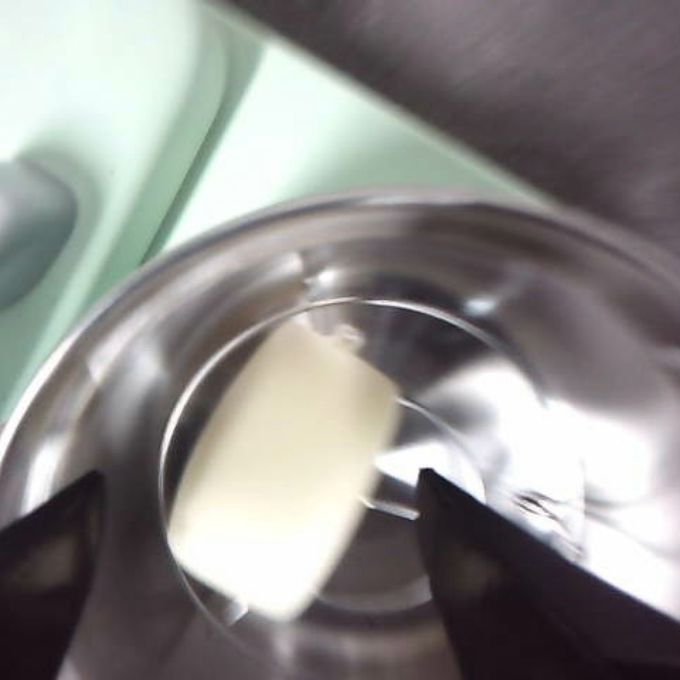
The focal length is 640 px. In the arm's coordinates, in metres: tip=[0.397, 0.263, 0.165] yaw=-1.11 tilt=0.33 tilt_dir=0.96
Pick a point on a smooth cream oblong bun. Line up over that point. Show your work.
Smooth cream oblong bun: pixel (284, 469)
Going straight down, the gripper lands at: (269, 480)
Error right in the image ≈ 0.002 m
Error up in the image ≈ 0.002 m
Image right, in the arm's axes = (cos(yaw), sin(yaw)) = (cos(-1.11), sin(-1.11)) = (0.445, -0.896)
Image up, in the arm's axes = (-sin(yaw), cos(yaw)) = (0.896, 0.445)
Move = error right × image right + error up × image up = 0.002 × (0.445, -0.896) + 0.002 × (0.896, 0.445) = (0.003, -0.001) m
Target = tip + move = (0.397, 0.263) + (0.003, -0.001) = (0.400, 0.262) m
Length of the move = √(0.003² + (-0.001)²) = 0.003 m
Lined up before moving (within 0.02 m)? 0.003 < 0.02, so yes
